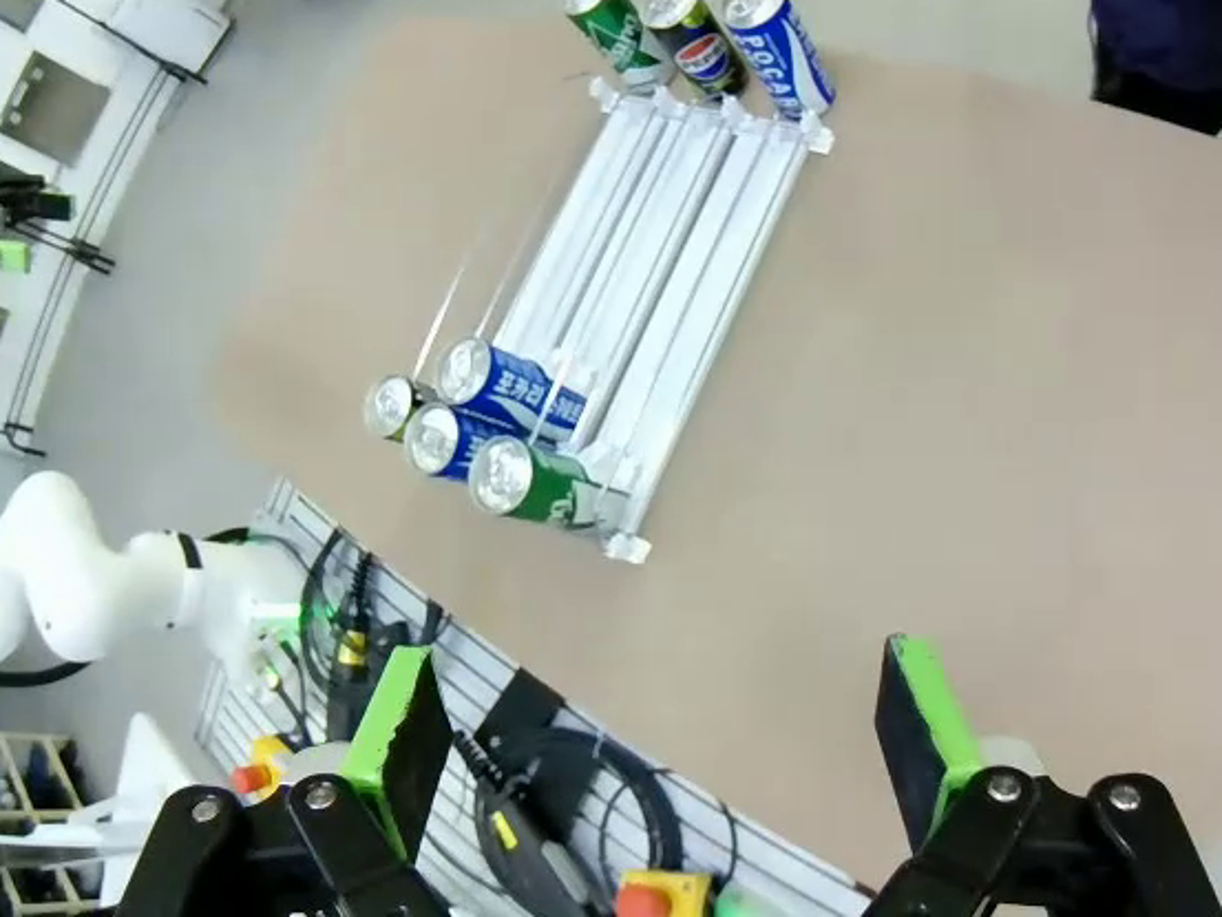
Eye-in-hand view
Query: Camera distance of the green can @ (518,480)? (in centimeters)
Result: I'd say 50.5 cm.
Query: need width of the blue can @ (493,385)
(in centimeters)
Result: Something like 5.0 cm.
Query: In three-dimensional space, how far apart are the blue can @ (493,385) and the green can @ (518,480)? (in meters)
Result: The distance is about 0.080 m.
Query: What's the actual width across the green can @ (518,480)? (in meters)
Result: Roughly 0.047 m.
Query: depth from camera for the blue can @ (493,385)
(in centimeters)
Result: 54.8 cm, roughly.
